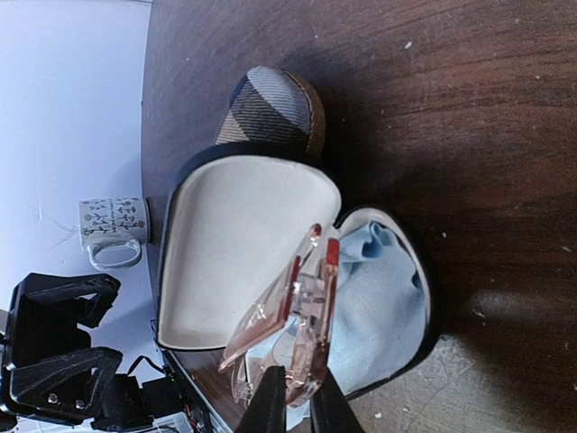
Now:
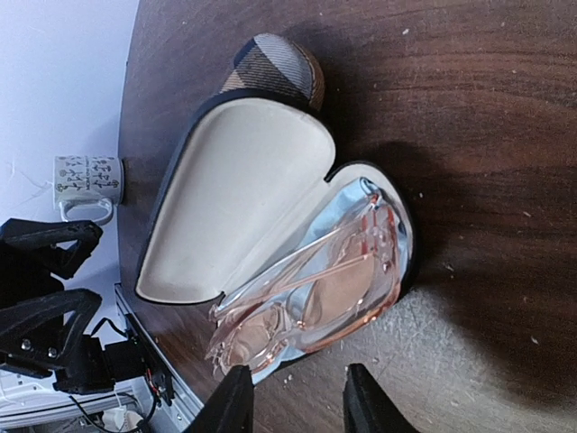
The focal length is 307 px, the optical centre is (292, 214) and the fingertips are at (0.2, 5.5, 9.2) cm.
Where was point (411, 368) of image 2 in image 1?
[443, 418]
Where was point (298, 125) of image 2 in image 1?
[296, 174]
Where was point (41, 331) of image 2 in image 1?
[67, 386]
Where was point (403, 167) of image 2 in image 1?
[422, 204]
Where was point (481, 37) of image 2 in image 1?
[495, 40]
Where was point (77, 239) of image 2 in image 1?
[96, 292]
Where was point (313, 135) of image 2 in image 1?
[314, 181]
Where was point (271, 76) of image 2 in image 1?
[265, 114]
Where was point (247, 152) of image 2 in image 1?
[244, 204]
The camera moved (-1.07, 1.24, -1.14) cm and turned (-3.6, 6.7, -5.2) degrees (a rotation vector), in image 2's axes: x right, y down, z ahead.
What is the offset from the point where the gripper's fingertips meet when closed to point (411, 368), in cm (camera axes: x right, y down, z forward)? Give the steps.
Same point in image 1: (443, 418)
Lens distortion: too large to triangulate
Estimated depth ≈ 11.7 cm
Right of the camera ≈ 5.3 cm
Down from the camera ≈ 6.8 cm
From the fingertips = (right, down, depth) - fingertips = (5.3, 6.8, 11.7) - (0.2, 5.5, 9.2) = (5.1, 1.3, 2.5) cm
Between the fingers? no
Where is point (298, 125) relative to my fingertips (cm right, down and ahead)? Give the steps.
Same point in image 1: (296, 174)
Lens distortion: small
Corrected for the turn = (296, 174) rotated by (3.6, -6.7, 5.2) degrees = (264, 153)
Parallax in x = 264 - 298 = -34 px
Pixels from centre = 264 - 292 = -28 px
Depth = (focal length × move right - pixels from centre × move ahead) / parallax = (307 × (-1.07) - (-28) × (-1.14)) / (-34) = (-328.49 - 31.92) / (-34) = -360.41 / (-34) = 10.6 cm
Right of the camera = (x - centre x) × depth / focal length = (298 - 292) × 10.6 / 307 = 0.2 cm
Down from the camera = (y - centre y) × depth / focal length = (125 - 214) × 10.6 / 307 = -3.1 cm
From the fingertips = (right, down, depth) - fingertips = (0.2, -3.1, 10.6) - (0.2, 5.5, 9.2) = (0.0, -8.6, 1.4) cm
Between the fingers? no
